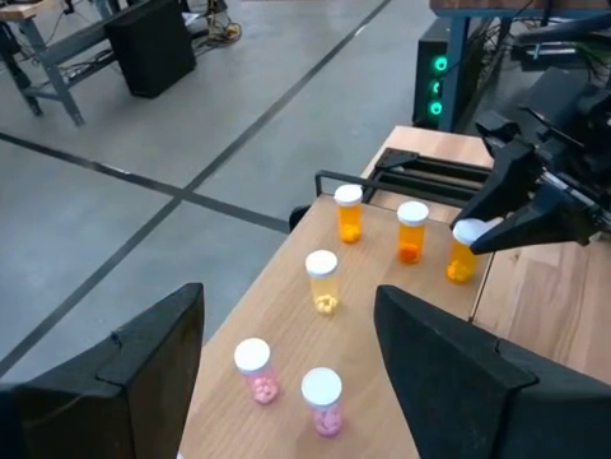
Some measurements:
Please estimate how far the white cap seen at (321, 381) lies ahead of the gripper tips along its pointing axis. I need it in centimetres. The white cap seen at (321, 381) is 12.9 centimetres ahead.
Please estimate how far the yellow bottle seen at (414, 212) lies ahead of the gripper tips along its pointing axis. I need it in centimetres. The yellow bottle seen at (414, 212) is 26.4 centimetres ahead.
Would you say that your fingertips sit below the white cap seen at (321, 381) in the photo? No.
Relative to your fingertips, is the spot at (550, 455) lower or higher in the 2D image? The spot at (550, 455) is lower in the 2D image.
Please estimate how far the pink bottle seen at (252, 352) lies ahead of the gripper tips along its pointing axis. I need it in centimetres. The pink bottle seen at (252, 352) is 15.7 centimetres ahead.
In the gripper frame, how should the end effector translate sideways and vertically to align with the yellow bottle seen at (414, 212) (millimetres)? To line the gripper up with the yellow bottle seen at (414, 212) in its own frame, it should move 130 millimetres right and 55 millimetres down.
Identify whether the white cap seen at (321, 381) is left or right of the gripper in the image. Should be right.
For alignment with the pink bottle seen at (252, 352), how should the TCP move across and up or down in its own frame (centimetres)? Aligning the claw with the pink bottle seen at (252, 352) in the tool frame takes 1.6 centimetres left and 13.0 centimetres down.
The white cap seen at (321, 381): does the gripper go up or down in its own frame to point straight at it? For pointing at the white cap seen at (321, 381), the required vertical shift in gripper coordinates is down.
